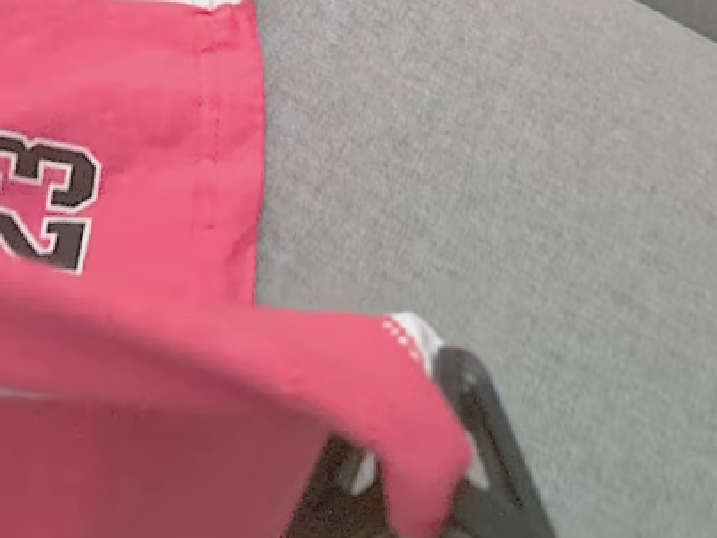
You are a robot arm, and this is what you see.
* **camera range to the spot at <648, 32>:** 30.2 cm
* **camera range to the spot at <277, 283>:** 22.3 cm
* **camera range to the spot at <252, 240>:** 22.4 cm
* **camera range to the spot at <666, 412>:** 22.9 cm
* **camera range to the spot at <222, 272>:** 21.7 cm
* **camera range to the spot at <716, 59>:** 30.7 cm
